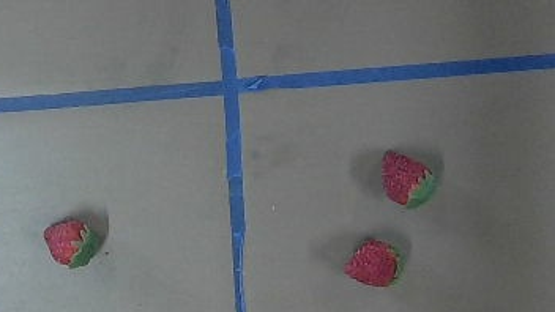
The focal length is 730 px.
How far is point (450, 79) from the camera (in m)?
0.488
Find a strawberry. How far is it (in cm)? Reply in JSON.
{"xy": [409, 182], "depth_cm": 46.8}
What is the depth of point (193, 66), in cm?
48.8
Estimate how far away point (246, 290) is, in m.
0.513
